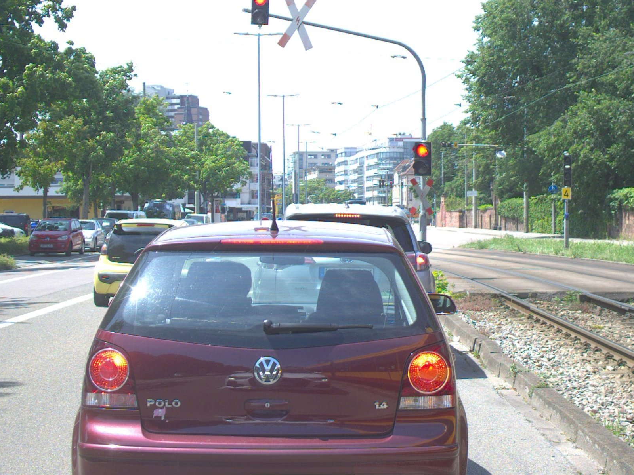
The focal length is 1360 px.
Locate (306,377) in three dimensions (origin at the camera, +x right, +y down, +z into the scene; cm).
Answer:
(-4, 53, 521)

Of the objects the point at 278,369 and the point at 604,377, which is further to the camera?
the point at 604,377

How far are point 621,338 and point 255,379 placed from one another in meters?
12.8

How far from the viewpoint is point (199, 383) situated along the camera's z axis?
17.1 ft

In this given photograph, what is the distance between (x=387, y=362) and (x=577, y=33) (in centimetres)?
7045

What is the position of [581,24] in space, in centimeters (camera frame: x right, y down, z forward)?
(1381, -1104, 7064)

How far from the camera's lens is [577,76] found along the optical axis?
71.1m

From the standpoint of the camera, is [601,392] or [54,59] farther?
[54,59]

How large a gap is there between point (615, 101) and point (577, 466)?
6100cm

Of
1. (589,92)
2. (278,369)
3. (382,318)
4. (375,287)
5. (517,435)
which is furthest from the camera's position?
(589,92)

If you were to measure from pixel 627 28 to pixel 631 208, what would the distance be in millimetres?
13773

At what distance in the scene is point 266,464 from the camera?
5.12 metres

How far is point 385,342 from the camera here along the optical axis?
17.6 ft

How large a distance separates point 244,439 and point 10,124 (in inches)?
1914

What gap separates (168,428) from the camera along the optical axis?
17.0ft

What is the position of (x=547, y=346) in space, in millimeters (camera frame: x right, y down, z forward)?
(2739, 1284, 16091)

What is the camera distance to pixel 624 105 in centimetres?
6696

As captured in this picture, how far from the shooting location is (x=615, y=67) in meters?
76.5

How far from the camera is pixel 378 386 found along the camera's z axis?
17.1 feet

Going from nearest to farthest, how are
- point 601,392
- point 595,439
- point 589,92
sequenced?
1. point 595,439
2. point 601,392
3. point 589,92

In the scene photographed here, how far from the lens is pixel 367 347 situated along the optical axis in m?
5.23

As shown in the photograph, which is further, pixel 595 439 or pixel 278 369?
pixel 595 439

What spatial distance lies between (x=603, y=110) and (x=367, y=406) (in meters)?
64.0
